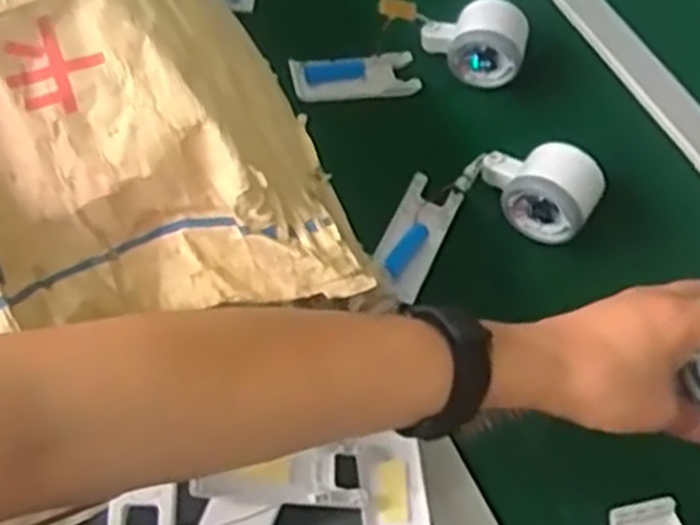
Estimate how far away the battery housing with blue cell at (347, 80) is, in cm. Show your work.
Edges: (294, 89), (420, 80)
Physical span ≈ 10.5 cm
Span in the image = √((420 − 294)² + (89 − 80)²) = 126 px
Focal length ≈ 870 px
Distance = focal length × physical span ÷ span in the image = 870 × 10.5 ÷ 126 = 72.5 cm
